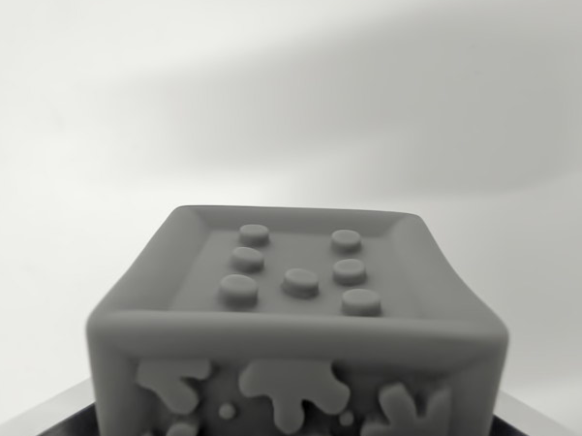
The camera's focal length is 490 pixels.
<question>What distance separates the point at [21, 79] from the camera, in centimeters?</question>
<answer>21.8 centimeters</answer>
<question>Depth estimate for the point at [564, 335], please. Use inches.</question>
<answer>9.7 inches</answer>
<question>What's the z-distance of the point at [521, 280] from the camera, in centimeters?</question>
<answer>23.8 centimeters</answer>
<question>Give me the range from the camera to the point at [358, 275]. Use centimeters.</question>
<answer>8.3 centimeters</answer>
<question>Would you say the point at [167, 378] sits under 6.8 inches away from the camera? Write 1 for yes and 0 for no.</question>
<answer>1</answer>
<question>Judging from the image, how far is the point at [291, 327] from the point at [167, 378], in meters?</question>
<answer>0.019 meters</answer>
